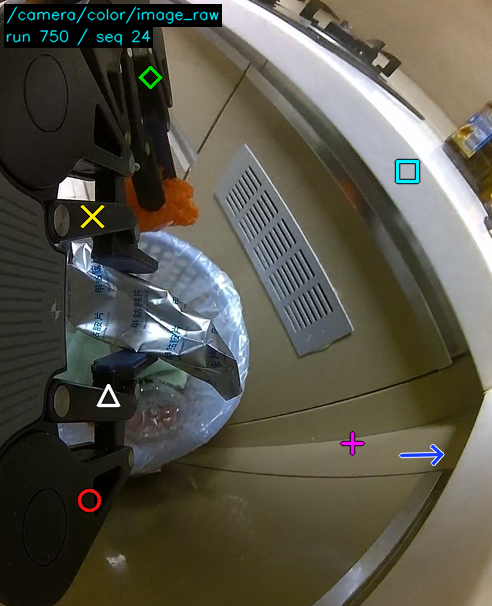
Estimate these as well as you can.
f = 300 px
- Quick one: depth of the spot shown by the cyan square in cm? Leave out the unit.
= 17.6
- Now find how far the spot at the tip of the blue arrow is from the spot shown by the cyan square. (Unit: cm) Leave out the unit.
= 19.4
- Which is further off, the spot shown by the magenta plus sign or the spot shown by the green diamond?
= spot shown by the magenta plus sign
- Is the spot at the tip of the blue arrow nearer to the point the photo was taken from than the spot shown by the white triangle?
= no
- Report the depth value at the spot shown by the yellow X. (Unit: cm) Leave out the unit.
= 6.8
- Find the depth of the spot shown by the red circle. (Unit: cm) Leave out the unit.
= 5.6
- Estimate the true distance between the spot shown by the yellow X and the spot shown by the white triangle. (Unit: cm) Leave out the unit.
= 4.7
